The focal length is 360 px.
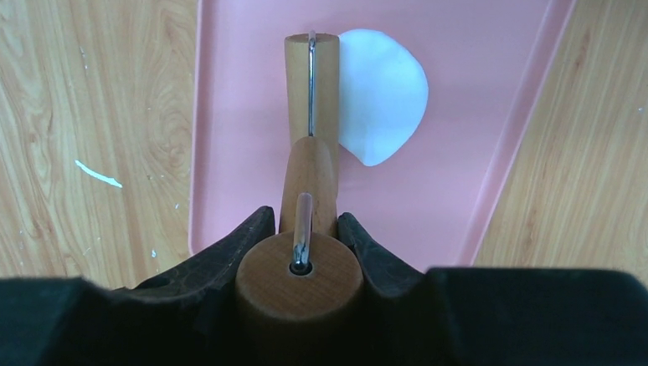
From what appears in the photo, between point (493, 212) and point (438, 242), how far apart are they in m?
0.05

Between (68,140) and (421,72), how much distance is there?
0.783 feet

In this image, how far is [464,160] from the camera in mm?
266

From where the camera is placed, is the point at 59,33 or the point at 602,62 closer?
the point at 59,33

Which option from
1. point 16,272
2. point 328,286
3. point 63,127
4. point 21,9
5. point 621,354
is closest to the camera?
point 621,354

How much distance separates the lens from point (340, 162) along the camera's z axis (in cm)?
25.7

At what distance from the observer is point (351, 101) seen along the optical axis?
0.23 metres

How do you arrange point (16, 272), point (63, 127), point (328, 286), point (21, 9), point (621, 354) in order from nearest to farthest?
point (621, 354), point (328, 286), point (21, 9), point (63, 127), point (16, 272)

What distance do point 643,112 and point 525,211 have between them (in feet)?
0.36

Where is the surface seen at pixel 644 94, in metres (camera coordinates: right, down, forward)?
(0.232, -0.064, 0.260)

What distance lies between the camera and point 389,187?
0.27m

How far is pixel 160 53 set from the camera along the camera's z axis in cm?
21.8

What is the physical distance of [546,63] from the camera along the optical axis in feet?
0.80

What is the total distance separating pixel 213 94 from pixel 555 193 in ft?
0.89

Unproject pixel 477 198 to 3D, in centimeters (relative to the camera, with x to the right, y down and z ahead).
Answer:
(11.9, 1.2, 28.1)

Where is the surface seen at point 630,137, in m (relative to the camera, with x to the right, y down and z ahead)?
(0.233, -0.035, 0.273)

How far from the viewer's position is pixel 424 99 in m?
0.24

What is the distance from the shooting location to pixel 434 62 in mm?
235

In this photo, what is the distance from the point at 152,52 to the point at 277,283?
19.3 centimetres

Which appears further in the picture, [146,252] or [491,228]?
[491,228]

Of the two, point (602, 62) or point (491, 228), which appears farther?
point (491, 228)

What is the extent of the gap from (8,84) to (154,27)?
0.326 ft

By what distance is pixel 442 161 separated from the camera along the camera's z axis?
0.867 ft
